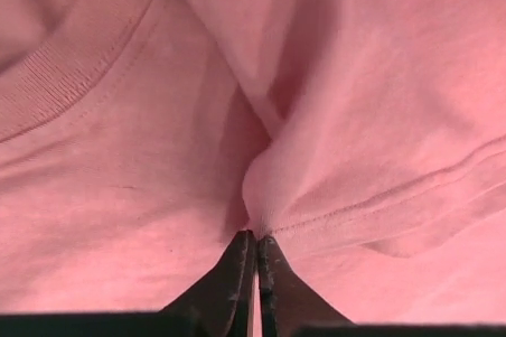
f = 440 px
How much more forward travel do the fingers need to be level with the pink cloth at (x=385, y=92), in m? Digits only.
0.043
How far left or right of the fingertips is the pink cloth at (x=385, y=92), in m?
right 0.044
